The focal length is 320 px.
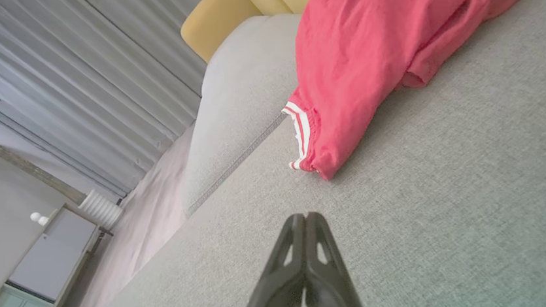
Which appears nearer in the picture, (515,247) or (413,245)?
(515,247)

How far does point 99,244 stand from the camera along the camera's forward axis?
3.074 meters

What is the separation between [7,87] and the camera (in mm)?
3454

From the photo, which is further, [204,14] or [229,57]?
[204,14]

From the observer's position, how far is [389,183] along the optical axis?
197 mm

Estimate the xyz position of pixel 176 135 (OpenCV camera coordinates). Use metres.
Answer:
(-1.084, -0.192, 3.832)

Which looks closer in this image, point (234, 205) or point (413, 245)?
point (413, 245)

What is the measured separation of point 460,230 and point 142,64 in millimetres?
3801

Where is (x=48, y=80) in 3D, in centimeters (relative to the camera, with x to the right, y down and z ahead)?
(-223.6, -72.1, 348.7)

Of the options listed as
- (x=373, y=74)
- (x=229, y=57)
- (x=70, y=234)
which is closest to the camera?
(x=373, y=74)

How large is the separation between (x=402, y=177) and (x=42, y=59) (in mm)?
4080

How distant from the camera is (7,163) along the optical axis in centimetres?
313.5

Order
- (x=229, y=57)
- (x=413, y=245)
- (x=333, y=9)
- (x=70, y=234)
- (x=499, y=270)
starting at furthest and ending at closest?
(x=70, y=234) > (x=229, y=57) > (x=333, y=9) > (x=413, y=245) > (x=499, y=270)

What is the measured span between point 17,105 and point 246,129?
385.7 centimetres

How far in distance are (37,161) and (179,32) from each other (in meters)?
1.937

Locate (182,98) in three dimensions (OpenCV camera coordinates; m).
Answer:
(-0.976, -0.586, 3.706)

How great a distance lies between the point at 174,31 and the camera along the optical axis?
11.428 ft

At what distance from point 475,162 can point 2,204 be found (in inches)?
139.62

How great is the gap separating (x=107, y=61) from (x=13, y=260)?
2.033 m

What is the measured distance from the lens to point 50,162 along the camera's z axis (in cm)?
355.2

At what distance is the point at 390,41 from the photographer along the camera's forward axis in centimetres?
24.0

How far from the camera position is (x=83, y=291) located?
8.106 ft

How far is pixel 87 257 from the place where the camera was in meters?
2.676
